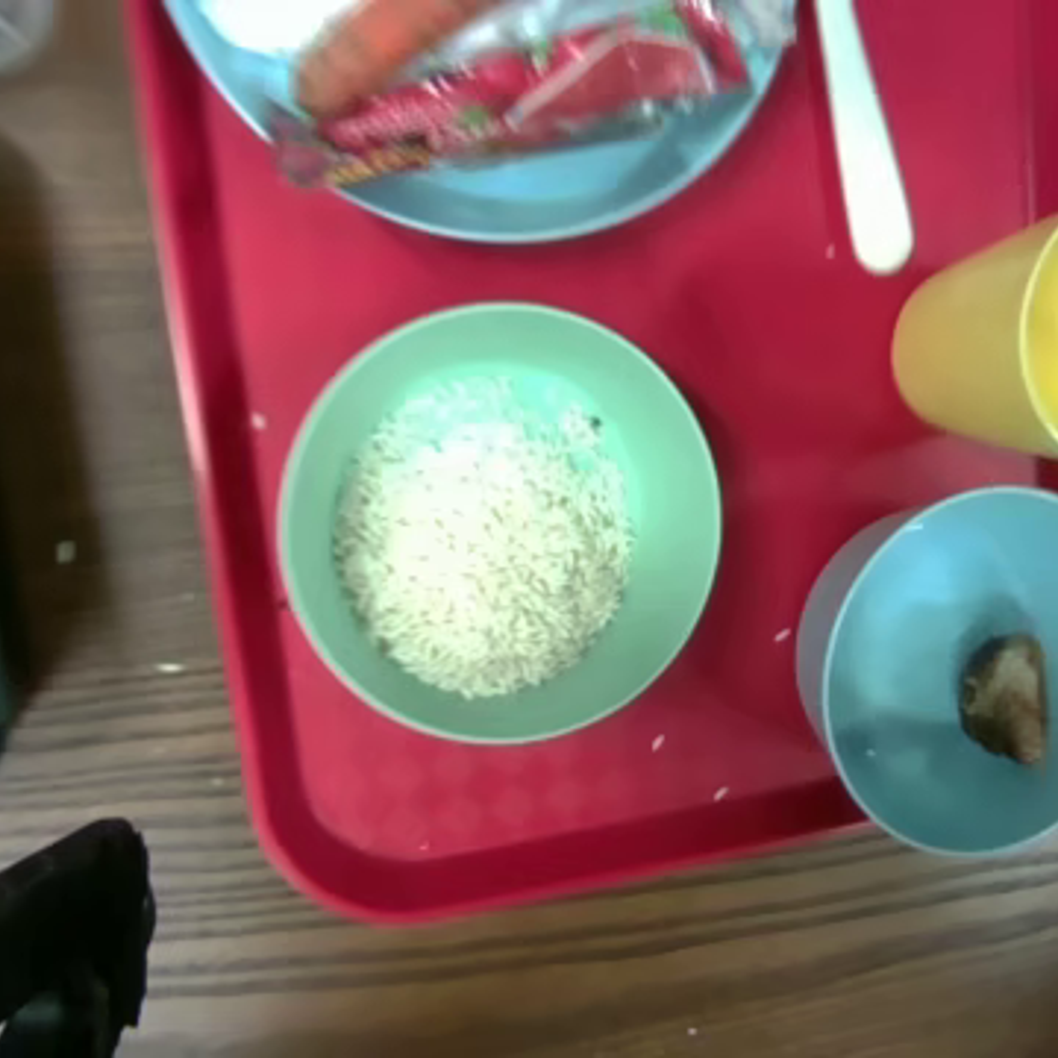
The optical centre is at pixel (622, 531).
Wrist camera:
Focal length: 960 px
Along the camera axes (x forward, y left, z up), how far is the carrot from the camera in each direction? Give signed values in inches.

(10.0, 3.0, 4.9)

